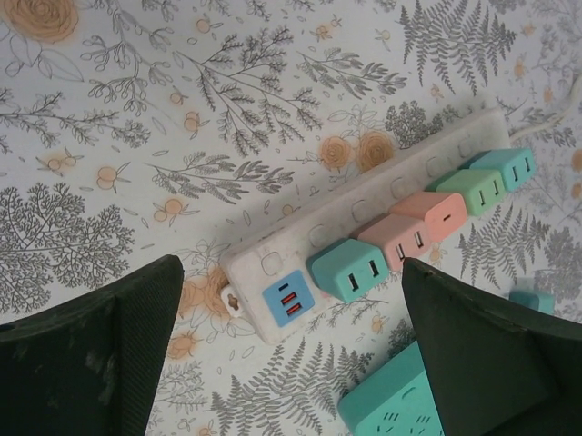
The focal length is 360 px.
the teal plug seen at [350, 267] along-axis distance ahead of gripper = 4.4 cm
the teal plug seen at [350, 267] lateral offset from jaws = right: 3.9 cm
